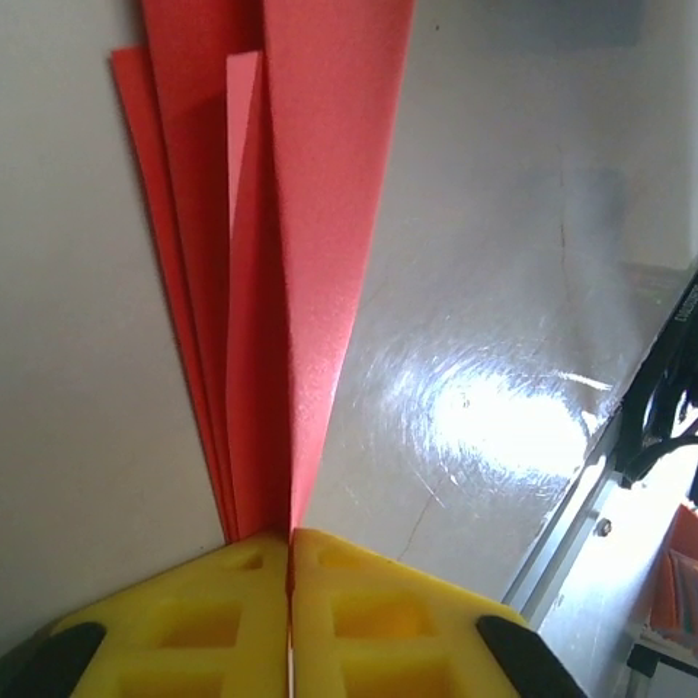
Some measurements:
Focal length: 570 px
Operator: Check whether the red paper plane at pixel (316, 218) sits less than 10 cm away from the jaw tips. True or false?
Robot: True.
